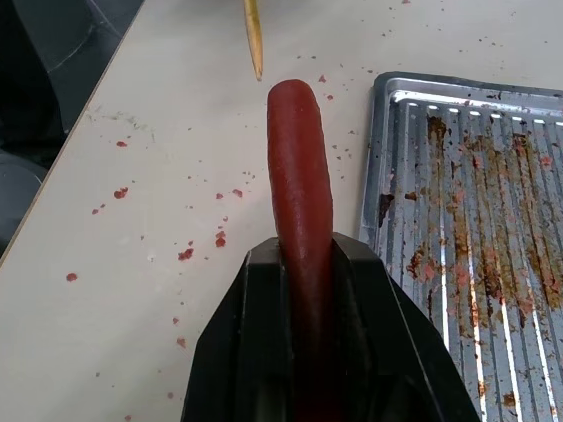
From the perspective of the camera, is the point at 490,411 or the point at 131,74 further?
the point at 131,74

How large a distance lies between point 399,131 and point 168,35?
18.4cm

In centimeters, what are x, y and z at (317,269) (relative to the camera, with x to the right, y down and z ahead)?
(0.7, 1.2, 8.2)

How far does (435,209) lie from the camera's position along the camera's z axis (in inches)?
7.82

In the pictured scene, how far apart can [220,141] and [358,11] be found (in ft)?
0.562

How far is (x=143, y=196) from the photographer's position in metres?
0.206

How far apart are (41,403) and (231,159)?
14.0 centimetres

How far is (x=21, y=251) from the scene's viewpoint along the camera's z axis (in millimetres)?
188

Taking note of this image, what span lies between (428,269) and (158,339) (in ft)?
0.402

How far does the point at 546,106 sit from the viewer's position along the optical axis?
0.239m

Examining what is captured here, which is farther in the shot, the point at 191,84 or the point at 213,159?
the point at 191,84

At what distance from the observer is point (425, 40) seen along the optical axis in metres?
0.288

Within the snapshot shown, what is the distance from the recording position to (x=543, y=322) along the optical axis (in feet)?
0.544

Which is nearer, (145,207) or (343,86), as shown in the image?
(145,207)

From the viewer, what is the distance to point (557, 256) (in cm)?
18.4

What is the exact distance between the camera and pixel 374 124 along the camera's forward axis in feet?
0.739

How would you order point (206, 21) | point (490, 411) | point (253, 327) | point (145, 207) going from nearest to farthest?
1. point (253, 327)
2. point (490, 411)
3. point (145, 207)
4. point (206, 21)

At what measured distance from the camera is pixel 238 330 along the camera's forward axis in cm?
6.5

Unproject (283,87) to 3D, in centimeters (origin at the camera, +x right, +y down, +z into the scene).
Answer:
(0.1, -3.3, 10.4)

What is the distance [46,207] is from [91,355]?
0.087 meters

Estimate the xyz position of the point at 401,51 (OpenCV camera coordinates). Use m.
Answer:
(0.086, -0.114, 0.279)

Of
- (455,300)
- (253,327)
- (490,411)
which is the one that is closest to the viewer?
(253,327)
